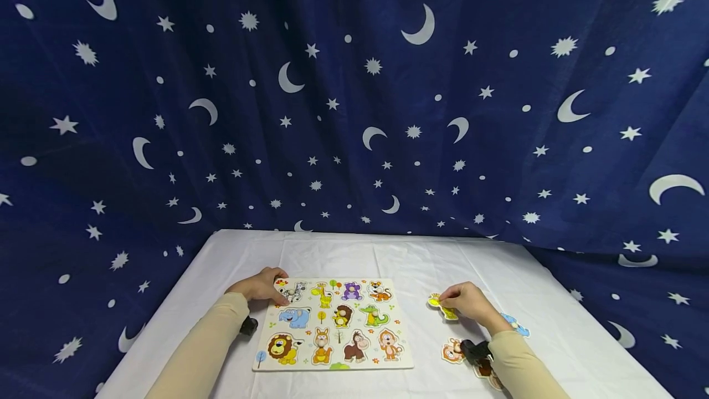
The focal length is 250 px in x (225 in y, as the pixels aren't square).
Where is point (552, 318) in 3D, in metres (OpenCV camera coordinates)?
(0.469, 0.301, 0.585)

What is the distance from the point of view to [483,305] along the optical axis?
0.49m

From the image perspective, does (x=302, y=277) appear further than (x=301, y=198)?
No

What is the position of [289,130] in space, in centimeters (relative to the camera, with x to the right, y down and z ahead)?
(-14.4, -18.6, 61.5)

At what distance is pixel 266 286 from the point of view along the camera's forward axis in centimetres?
54.5

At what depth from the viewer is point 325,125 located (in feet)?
2.02

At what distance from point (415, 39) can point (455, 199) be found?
44.8 cm

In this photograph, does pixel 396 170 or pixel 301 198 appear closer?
pixel 396 170

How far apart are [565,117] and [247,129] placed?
687mm

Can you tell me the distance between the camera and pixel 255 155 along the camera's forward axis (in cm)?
65.7

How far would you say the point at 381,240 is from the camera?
0.82m

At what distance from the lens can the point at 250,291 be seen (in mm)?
493

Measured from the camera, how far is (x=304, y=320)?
1.789ft

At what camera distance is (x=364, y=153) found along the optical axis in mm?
649

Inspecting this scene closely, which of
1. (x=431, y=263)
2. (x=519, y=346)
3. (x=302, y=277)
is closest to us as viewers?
(x=519, y=346)

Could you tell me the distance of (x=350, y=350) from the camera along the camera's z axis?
19.61 inches

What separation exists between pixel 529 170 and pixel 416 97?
1.075ft

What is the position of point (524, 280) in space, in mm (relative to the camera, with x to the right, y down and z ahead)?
(476, 241, 689)

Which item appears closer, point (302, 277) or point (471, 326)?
point (471, 326)

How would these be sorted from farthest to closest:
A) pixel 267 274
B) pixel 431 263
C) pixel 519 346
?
1. pixel 431 263
2. pixel 267 274
3. pixel 519 346

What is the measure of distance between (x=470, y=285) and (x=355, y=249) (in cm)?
33.0

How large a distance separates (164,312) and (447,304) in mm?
612

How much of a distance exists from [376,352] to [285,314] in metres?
0.21
